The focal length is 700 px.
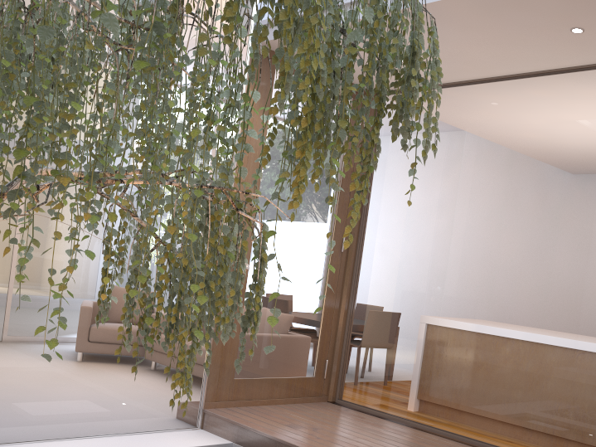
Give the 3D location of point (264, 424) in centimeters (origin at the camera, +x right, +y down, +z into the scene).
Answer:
(-21, 128, 449)

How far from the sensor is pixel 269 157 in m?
1.91

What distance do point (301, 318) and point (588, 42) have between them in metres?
2.77

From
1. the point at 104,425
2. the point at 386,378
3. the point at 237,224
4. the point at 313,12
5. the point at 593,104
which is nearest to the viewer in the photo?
the point at 313,12

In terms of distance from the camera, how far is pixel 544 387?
4.00 metres

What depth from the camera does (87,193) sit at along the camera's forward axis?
144 centimetres

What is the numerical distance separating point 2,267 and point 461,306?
2.70 metres

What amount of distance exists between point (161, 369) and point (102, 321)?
203cm

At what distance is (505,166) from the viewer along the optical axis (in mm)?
4523

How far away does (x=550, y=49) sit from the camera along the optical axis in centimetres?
401

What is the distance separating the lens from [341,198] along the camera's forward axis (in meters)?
5.48

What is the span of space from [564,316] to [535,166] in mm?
997

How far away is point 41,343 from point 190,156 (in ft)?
10.5

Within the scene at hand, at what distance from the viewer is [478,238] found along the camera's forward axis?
4600 millimetres

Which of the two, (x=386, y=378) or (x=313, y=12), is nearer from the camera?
(x=313, y=12)

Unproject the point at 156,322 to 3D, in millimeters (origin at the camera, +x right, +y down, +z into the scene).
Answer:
(-431, 313, 2296)

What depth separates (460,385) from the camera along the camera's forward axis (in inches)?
178

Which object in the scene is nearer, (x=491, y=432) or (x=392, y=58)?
(x=392, y=58)

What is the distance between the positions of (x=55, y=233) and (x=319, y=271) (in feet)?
13.2

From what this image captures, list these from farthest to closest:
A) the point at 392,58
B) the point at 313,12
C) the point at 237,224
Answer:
the point at 237,224 > the point at 392,58 > the point at 313,12

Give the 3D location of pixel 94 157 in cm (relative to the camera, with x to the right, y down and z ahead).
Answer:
(-38, -12, 147)

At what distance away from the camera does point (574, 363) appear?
152 inches

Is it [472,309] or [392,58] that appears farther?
[472,309]
